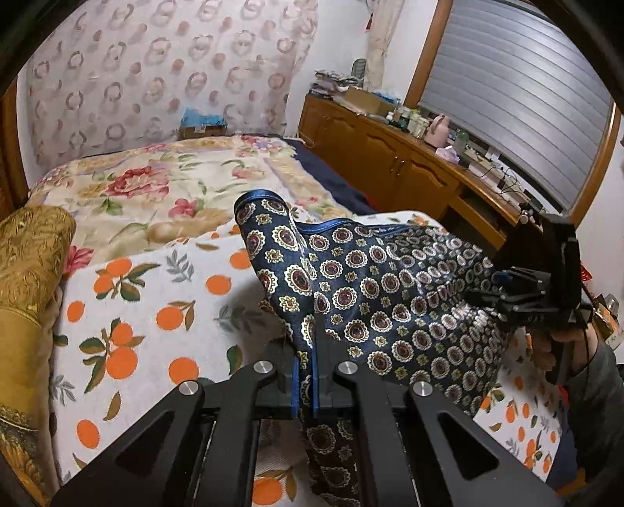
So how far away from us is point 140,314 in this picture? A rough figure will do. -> 14 centimetres.
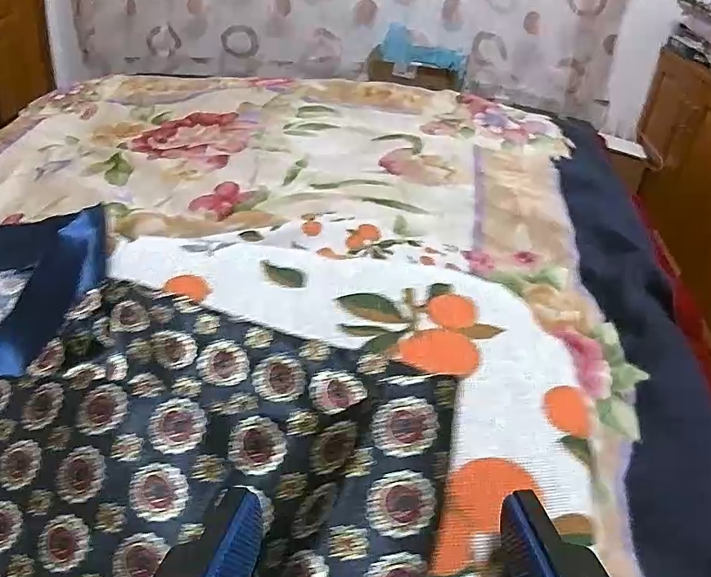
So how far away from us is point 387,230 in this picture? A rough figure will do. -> 66 centimetres.
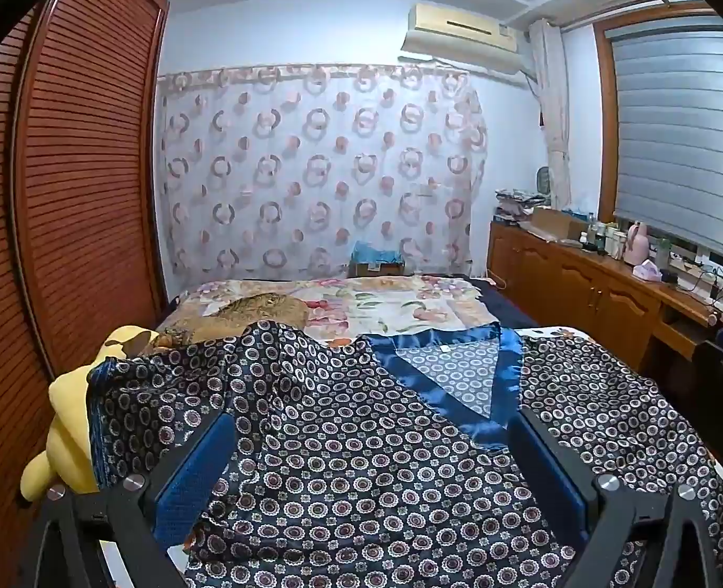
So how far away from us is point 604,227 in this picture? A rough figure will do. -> 147 centimetres.
